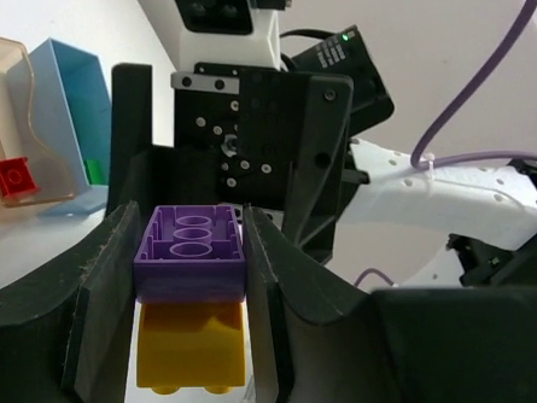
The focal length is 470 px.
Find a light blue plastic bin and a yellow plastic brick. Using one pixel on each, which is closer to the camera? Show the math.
Light blue plastic bin: pixel (69, 127), depth ≈ 44.0 cm
Yellow plastic brick: pixel (190, 343), depth ≈ 13.6 cm
Compare the depths: 13.6 < 44.0
Answer: yellow plastic brick
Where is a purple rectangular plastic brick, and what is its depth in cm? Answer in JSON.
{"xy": [190, 260], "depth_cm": 13.4}
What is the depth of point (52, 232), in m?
0.467
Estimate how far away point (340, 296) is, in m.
0.077
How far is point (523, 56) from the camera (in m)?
0.718
